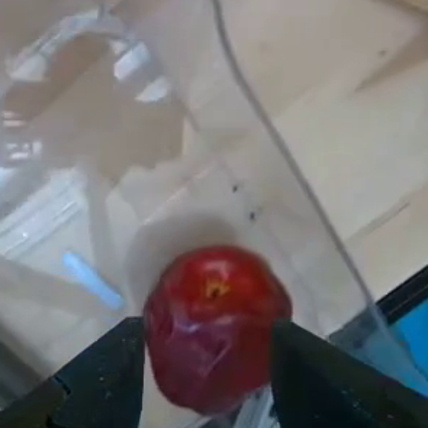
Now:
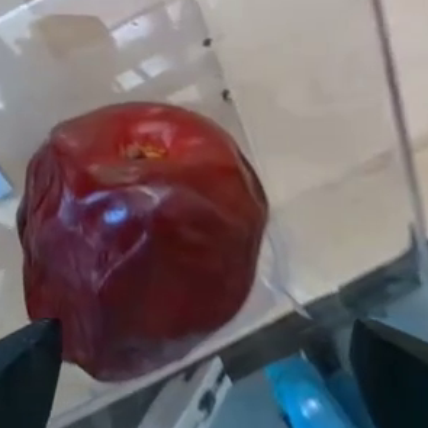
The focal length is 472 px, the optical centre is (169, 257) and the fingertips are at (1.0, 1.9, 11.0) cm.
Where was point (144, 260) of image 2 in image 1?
[227, 358]
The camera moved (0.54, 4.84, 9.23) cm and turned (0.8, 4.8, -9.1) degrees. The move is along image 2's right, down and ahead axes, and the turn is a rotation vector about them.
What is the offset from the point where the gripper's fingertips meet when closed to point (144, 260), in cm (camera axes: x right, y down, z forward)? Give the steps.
Same point in image 1: (227, 358)
Lens distortion: small
Without the rotation = (227, 358) rotated by (-0.8, -4.8, 9.1) degrees = (170, 369)
Disparity in y = 369 - 260 = 109 px
Pixels from centre = 369 - 257 = 112 px
Depth = (focal length * move down - pixels from centre * move ahead) / disparity = (472 * 4.84 - 112 * 9.23) / 109 = (2284.48 - 1033.76) / 109 = 1250.72 / 109 = 11.5 cm
Right of the camera = (x - centre x) * depth / focal length = (144 - 169) * 11.5 / 472 = -0.6 cm
Down from the camera = (y - centre y) * depth / focal length = (260 - 257) * 11.5 / 472 = 0.1 cm
From the fingertips = (right, down, depth) - fingertips = (-0.6, 0.1, 11.5) - (1.0, 1.9, 11.0) = (-1.6, -1.8, 0.5) cm
If I closed now, would that point be between the fingertips? maybe
